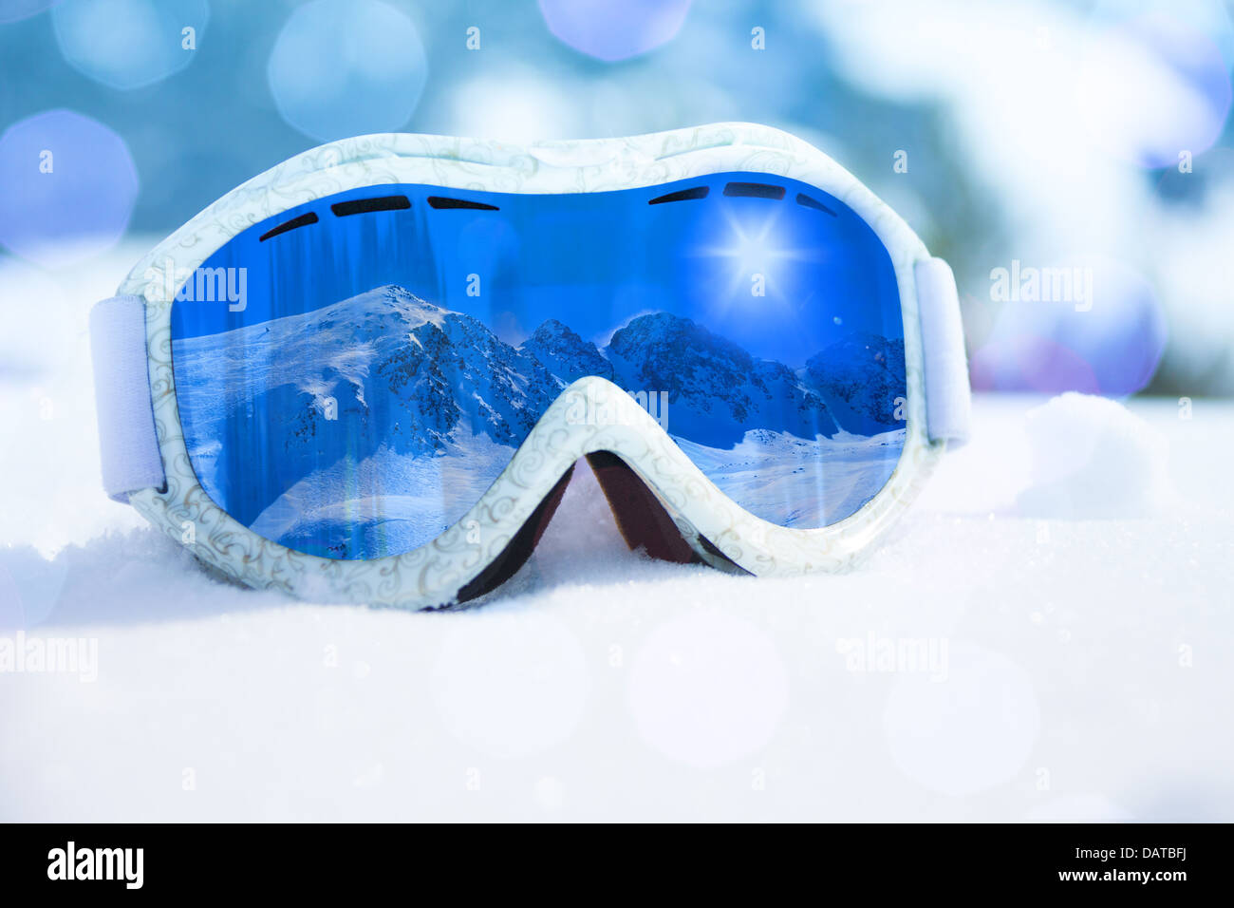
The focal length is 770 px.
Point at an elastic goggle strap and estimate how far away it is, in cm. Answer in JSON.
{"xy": [124, 398], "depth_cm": 16.5}
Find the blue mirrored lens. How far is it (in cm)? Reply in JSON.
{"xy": [513, 316], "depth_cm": 17.5}
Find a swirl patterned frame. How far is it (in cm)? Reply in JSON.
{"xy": [563, 420], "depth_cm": 16.1}
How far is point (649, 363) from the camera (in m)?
0.180
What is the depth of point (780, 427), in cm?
18.4
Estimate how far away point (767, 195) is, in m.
0.186
